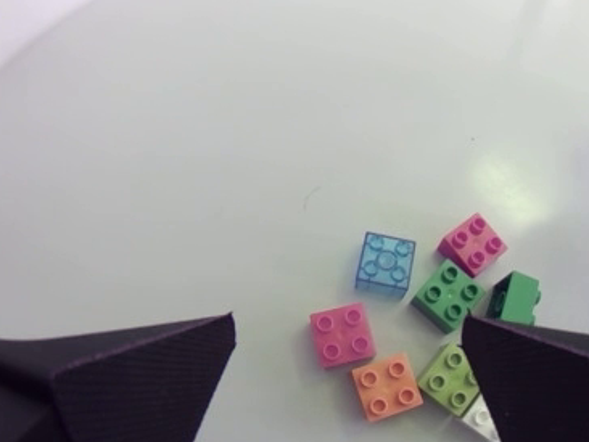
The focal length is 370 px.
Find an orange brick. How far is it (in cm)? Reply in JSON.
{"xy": [385, 380], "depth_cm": 18.4}
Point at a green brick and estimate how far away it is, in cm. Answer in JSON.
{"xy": [449, 294], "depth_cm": 20.4}
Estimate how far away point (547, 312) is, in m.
0.215
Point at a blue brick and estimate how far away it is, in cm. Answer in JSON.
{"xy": [382, 275], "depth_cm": 21.0}
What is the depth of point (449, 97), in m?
0.291
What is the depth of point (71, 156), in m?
0.276
